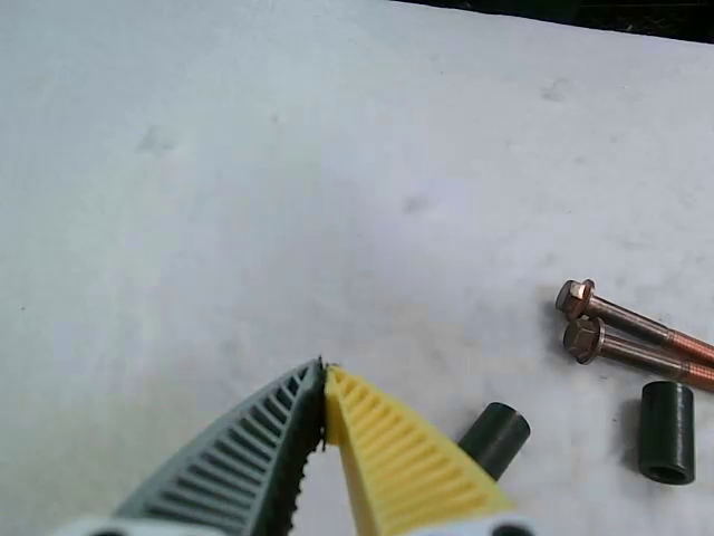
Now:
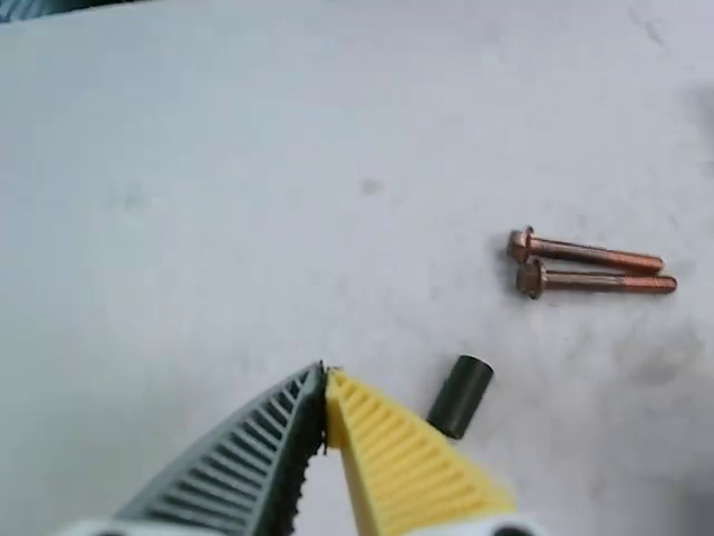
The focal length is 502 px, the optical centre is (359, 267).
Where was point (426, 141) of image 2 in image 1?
[483, 180]
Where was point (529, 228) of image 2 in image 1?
[589, 282]
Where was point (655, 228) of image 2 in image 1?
out of view
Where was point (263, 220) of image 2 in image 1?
[293, 210]
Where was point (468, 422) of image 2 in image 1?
hidden
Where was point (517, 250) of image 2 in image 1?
[571, 303]
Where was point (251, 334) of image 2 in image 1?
[248, 321]
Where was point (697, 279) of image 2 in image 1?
out of view
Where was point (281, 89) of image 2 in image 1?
[342, 99]
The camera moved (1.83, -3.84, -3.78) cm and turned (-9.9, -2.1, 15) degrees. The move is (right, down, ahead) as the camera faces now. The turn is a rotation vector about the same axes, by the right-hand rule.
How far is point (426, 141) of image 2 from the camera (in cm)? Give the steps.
In image 1: (483, 180)
Lens distortion: small
Without the rotation = (483, 180) rotated by (9.9, 2.1, -15) degrees = (469, 52)
Shift in y = 52 - 141 = -89 px
Pixels from centre = 52 - 267 = -215 px
Depth = (focal length × move down - pixels from centre × move ahead) / shift = (502 × (-3.84) - (-215) × (-3.78)) / (-89) = (-1927.68 - 812.7) / (-89) = -2740.38 / (-89) = 30.8 cm
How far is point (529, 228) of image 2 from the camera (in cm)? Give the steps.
In image 1: (589, 282)
Lens distortion: small
Without the rotation = (589, 282) rotated by (9.9, 2.1, -15) degrees = (601, 130)
Shift in y = 130 - 228 = -98 px
Pixels from centre = 130 - 267 = -137 px
Depth = (focal length × move down - pixels from centre × move ahead) / shift = (502 × (-3.84) - (-137) × (-3.78)) / (-98) = (-1927.68 - 517.86) / (-98) = -2445.54 / (-98) = 25.0 cm
